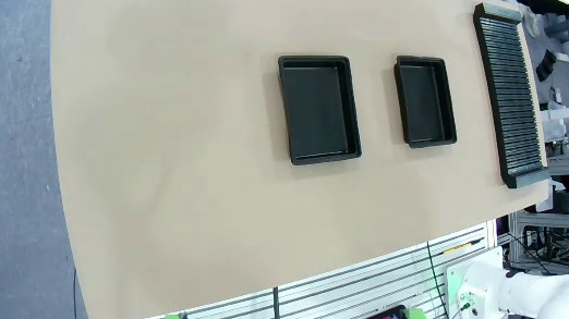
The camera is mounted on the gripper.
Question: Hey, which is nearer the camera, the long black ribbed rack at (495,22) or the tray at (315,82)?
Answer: The tray.

